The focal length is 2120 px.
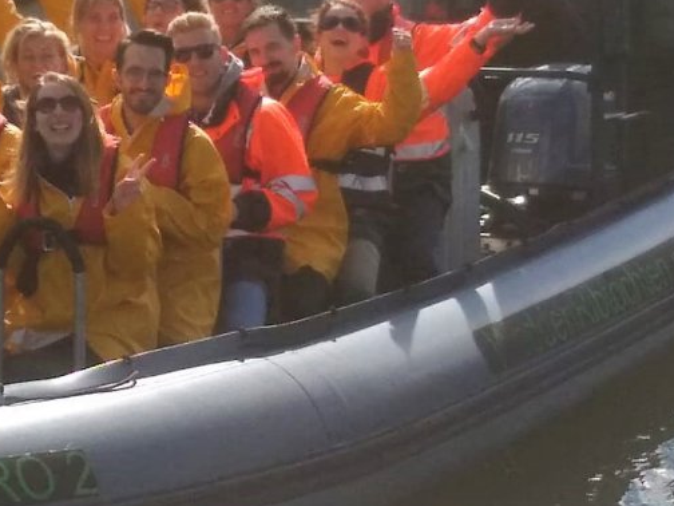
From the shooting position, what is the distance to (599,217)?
7.49 meters

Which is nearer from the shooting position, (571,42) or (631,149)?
(571,42)

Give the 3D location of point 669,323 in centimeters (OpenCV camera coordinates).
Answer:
(117, 25, 757)

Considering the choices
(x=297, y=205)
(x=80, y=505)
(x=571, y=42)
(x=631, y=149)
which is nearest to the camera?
(x=80, y=505)

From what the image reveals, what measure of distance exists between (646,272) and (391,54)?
1.33 m

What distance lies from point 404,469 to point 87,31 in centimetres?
179

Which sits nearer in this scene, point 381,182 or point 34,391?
point 34,391

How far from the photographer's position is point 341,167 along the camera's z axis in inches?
262

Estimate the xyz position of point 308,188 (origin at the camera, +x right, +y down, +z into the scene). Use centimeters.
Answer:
(-9, -19, 632)

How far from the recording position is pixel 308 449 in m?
5.83

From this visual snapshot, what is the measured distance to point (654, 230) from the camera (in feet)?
24.9

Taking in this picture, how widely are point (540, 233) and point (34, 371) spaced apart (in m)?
2.36

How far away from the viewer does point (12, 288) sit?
19.8 feet

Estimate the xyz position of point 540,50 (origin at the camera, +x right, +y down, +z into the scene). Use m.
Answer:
(0.83, -0.82, 8.71)

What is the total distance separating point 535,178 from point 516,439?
4.27 feet

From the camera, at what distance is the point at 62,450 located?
209 inches

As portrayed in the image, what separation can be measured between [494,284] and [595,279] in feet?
1.66

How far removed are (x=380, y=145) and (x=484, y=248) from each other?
1186 mm

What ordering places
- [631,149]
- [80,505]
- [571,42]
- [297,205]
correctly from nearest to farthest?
[80,505], [297,205], [571,42], [631,149]

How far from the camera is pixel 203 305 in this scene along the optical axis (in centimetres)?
618

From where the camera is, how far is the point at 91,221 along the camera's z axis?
18.9ft

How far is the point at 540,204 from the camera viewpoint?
790cm

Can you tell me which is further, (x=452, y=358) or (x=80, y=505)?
(x=452, y=358)
